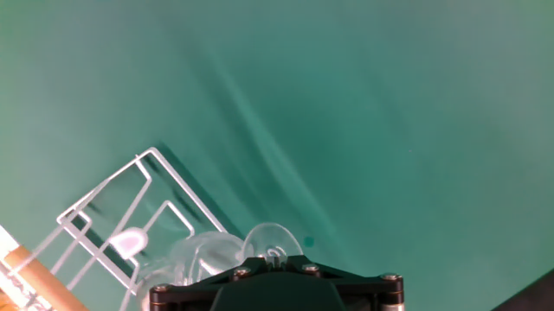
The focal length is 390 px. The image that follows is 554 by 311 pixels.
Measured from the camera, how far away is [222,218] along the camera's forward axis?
0.466m

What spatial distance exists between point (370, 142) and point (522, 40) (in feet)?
0.658

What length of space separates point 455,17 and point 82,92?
0.404 m

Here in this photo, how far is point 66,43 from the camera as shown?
39.5 centimetres

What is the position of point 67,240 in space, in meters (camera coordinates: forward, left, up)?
(0.448, 0.244, -0.091)

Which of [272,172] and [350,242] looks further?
[350,242]

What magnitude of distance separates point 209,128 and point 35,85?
18.0 cm

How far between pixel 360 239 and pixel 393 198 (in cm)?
6.7

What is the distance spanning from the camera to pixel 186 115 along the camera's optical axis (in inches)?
16.82

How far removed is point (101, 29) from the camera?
1.294ft

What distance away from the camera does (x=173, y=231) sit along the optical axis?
464 millimetres

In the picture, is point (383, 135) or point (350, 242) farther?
point (350, 242)

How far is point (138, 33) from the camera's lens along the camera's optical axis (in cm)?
39.9

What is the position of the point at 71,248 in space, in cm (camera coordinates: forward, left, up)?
(45.4, 24.2, -10.1)

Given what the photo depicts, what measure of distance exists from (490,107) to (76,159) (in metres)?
0.472

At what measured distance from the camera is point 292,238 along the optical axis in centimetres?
47.9

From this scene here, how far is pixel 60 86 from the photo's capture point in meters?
0.406

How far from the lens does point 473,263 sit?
0.517 m

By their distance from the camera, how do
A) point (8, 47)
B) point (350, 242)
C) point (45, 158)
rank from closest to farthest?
point (8, 47)
point (45, 158)
point (350, 242)

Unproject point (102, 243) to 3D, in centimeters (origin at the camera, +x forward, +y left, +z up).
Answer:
(45.7, 20.7, -9.6)

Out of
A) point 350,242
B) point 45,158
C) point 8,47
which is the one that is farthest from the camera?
point 350,242

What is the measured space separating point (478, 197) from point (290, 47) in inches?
11.73

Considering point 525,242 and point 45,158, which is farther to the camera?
point 525,242
